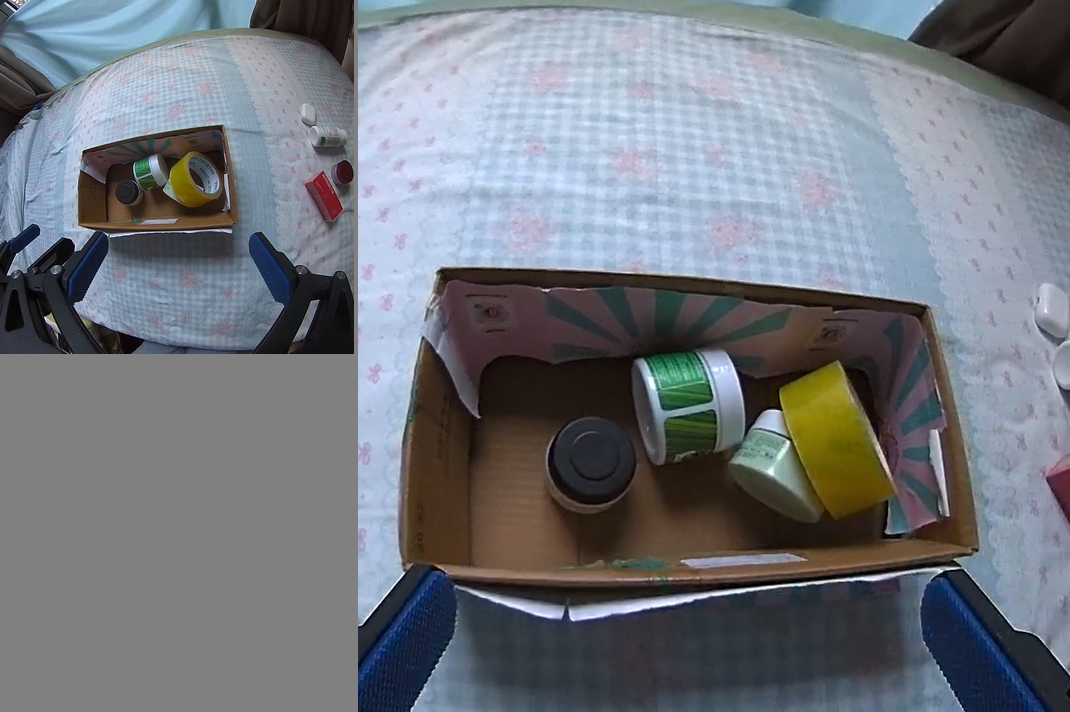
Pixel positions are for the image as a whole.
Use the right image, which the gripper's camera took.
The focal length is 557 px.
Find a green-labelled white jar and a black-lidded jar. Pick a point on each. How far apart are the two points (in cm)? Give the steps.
Green-labelled white jar: at (688, 405), depth ~ 32.4 cm
Black-lidded jar: at (590, 463), depth ~ 31.8 cm
Gap across the image ~ 6.6 cm
Depth gap = 32.4 - 31.8 = 0.6 cm
Straight-line distance = sqrt(gap across the image**2 + depth gap**2) = sqrt(6.6**2 + 0.6**2) = 6.6 cm
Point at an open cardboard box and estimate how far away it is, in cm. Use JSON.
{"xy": [439, 483], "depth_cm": 28.6}
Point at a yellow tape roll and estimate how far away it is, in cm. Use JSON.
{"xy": [837, 439], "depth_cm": 30.6}
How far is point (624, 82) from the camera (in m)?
0.497
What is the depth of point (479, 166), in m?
0.436
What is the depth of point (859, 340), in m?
0.379
